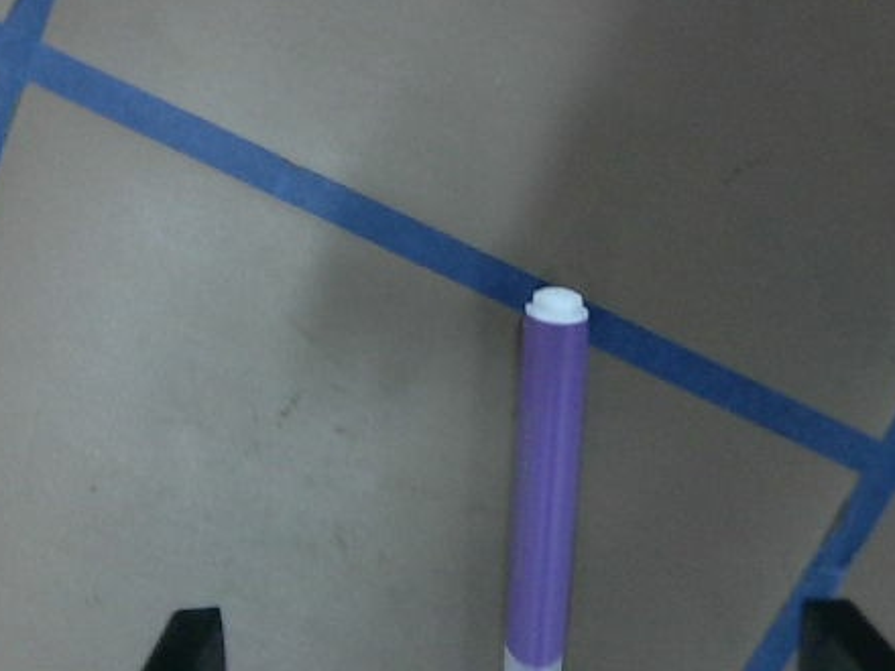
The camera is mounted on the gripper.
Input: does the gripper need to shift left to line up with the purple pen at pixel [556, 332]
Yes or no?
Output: No.
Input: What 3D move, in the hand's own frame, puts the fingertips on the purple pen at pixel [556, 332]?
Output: Right by 0.6 in; up by 1.6 in; forward by 2.4 in.
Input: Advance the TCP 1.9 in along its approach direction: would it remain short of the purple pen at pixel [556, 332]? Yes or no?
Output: Yes.
